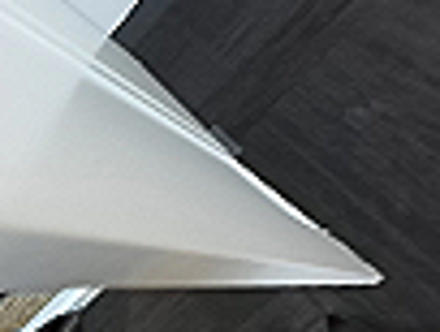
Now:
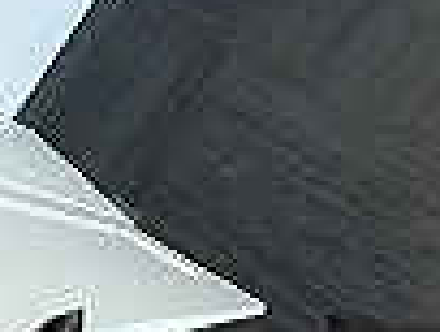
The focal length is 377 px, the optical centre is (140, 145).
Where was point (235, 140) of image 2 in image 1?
[372, 77]
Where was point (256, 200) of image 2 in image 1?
[392, 146]
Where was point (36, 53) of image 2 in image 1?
out of view
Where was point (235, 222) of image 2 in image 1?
[359, 167]
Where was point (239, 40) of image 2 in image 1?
out of view
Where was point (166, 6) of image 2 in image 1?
out of view
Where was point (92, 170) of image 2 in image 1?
[191, 97]
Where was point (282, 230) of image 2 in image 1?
[422, 185]
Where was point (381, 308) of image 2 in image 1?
out of view
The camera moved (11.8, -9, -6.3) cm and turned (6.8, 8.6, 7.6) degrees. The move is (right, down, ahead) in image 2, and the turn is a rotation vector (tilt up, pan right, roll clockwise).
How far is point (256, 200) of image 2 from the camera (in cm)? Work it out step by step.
In image 1: (392, 146)
Lens distortion: small
Without the rotation = (392, 146) rotated by (-6.8, -8.6, -7.6) degrees = (319, 162)
Disparity in x = 319 - 256 = 63 px
Pixels from centre = 319 - 140 = 179 px
Depth = (focal length * move right - pixels from centre * move ahead) / disparity = (377 * 11.8 - 179 * (-6.3)) / 63 = (4448.6 - (-1127.7)) / 63 = 5576.3 / 63 = 88.5 cm
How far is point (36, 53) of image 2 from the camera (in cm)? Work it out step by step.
In image 1: out of view, so can't triangulate
Depth by eye: about 121.3 cm
